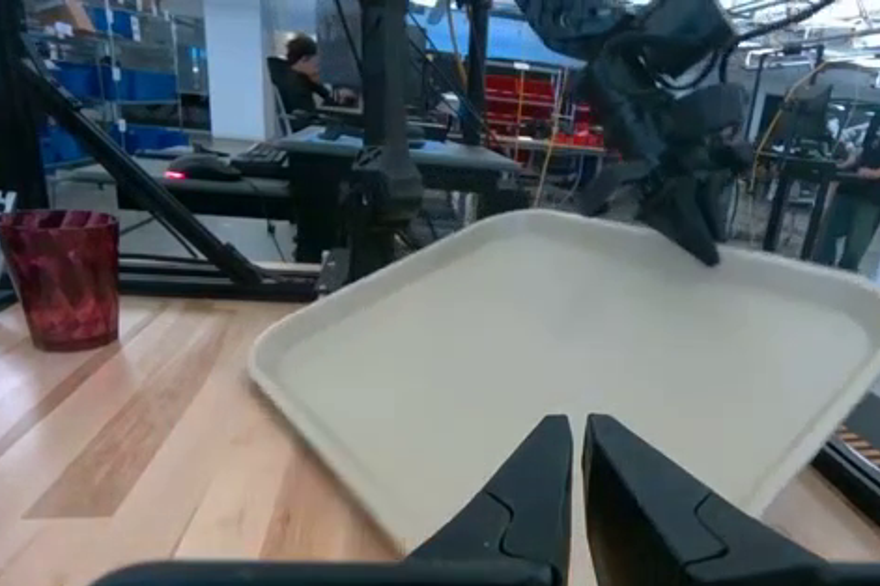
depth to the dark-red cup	49.5 cm
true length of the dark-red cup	12.6 cm
